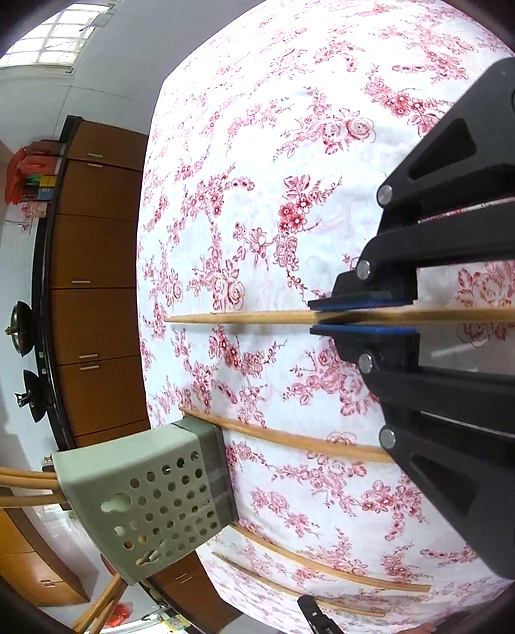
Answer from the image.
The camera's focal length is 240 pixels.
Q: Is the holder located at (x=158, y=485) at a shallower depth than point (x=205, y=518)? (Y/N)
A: Y
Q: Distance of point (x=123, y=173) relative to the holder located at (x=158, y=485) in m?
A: approx. 1.673 m
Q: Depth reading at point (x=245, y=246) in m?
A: approx. 0.170 m
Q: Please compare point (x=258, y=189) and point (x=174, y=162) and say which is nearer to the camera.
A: point (x=258, y=189)
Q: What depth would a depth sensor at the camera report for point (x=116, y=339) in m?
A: approx. 1.164 m
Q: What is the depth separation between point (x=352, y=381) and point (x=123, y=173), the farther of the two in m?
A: approx. 1.057 m
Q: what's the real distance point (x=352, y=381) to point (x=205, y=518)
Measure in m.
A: approx. 0.192 m
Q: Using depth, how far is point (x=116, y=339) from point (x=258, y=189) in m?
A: approx. 1.288 m
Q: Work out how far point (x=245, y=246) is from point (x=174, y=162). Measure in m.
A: approx. 0.181 m
